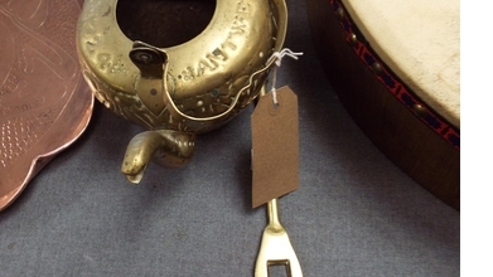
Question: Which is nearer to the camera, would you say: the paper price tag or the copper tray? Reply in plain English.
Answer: The paper price tag sits closer.

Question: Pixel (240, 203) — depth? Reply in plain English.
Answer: Roughly 0.599 metres from the viewpoint.

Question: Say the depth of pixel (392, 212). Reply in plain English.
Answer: It's 0.578 metres away.

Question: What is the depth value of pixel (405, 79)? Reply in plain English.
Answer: It's roughly 0.505 metres from the lens.

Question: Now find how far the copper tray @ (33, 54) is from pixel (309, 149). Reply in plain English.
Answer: About 0.291 metres.

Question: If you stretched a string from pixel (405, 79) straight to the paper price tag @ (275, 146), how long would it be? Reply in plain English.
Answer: Roughly 0.115 metres.

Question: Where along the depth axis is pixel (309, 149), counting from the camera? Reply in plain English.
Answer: Pixel (309, 149) sits about 0.621 metres away.

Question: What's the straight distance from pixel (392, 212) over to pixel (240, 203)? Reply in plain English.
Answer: Best guess: 0.126 metres.

